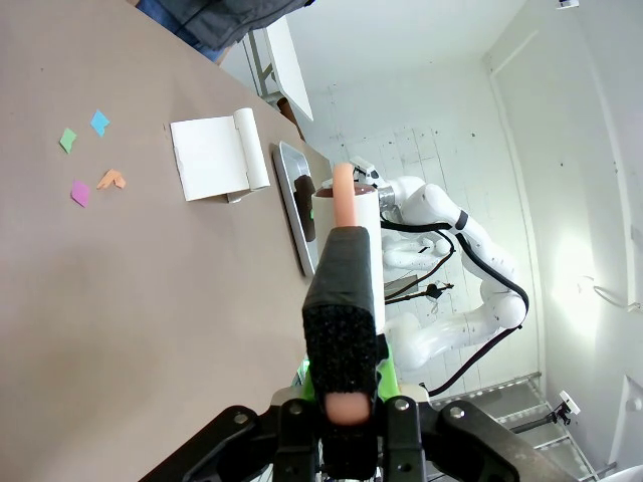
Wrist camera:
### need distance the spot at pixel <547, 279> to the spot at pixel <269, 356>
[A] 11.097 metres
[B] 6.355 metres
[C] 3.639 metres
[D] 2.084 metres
[C]

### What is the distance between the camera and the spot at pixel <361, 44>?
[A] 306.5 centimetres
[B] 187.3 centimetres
[A]

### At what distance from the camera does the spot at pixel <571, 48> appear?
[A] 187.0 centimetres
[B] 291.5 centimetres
[A]

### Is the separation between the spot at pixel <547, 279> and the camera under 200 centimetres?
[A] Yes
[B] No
[B]

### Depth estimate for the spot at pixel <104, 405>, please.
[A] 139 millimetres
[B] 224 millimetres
[B]

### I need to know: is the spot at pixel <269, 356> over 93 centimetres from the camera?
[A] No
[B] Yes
[A]

